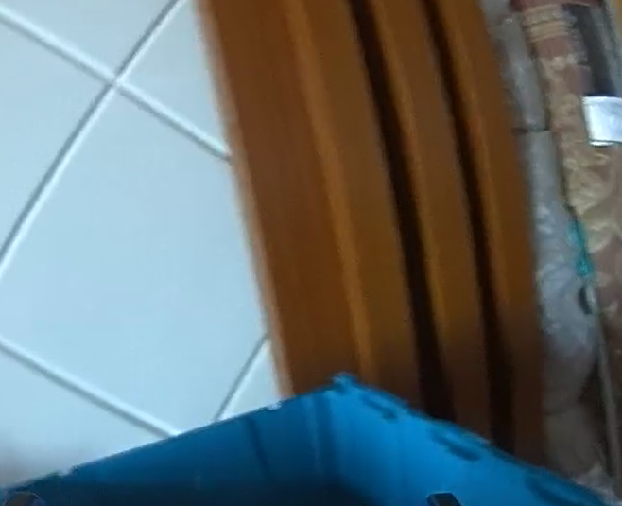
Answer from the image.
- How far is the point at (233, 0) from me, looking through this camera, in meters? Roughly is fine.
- Approx. 0.78 meters.
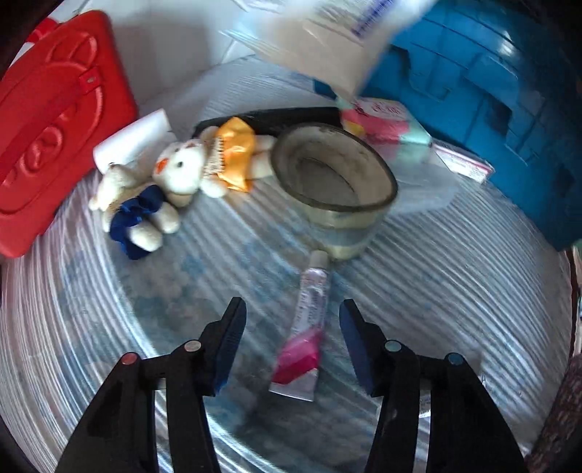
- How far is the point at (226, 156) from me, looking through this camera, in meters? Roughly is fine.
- Approx. 0.18 meters.
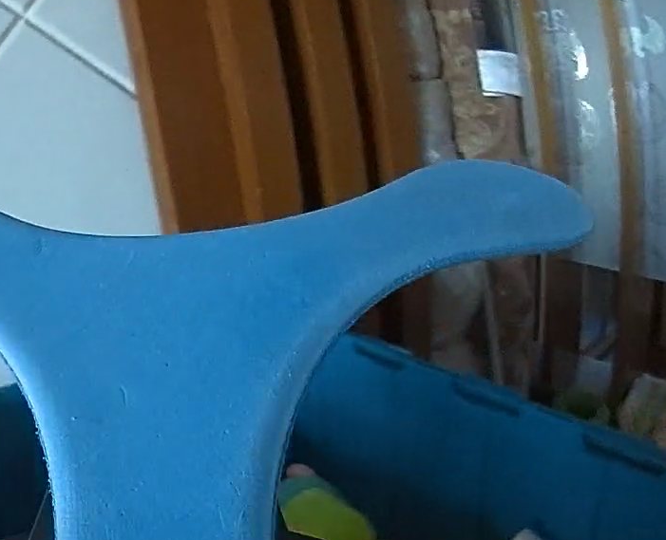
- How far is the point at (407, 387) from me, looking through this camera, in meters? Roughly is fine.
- Approx. 0.47 meters.
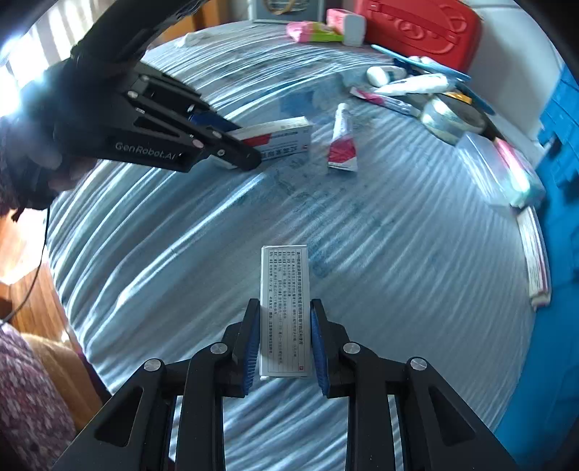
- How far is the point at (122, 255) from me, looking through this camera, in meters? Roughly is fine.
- Approx. 0.14 meters.
